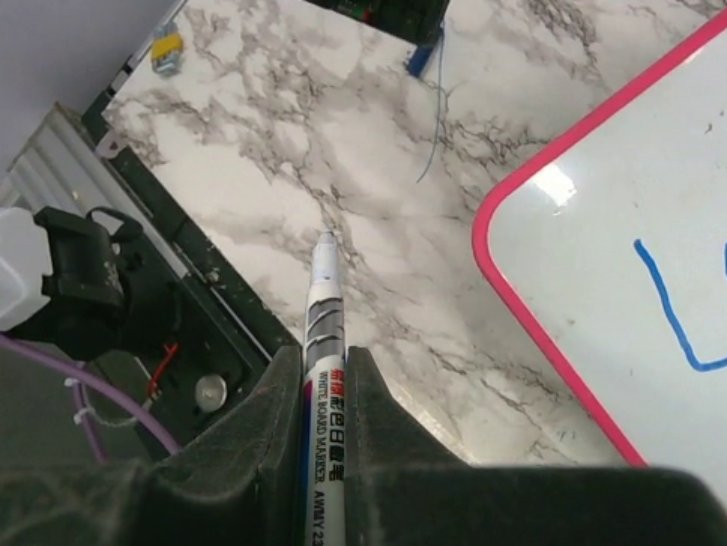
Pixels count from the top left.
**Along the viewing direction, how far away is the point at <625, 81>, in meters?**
I'd say 0.388 meters.

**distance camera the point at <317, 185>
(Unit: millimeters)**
Around 468 millimeters.

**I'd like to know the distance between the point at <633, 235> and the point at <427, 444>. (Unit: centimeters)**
Straight line: 17.2 centimeters.

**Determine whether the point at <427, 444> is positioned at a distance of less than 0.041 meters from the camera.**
Nope

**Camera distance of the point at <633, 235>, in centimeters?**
Its depth is about 22.6 centimeters.

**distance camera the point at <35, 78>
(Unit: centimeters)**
59.1 centimeters.

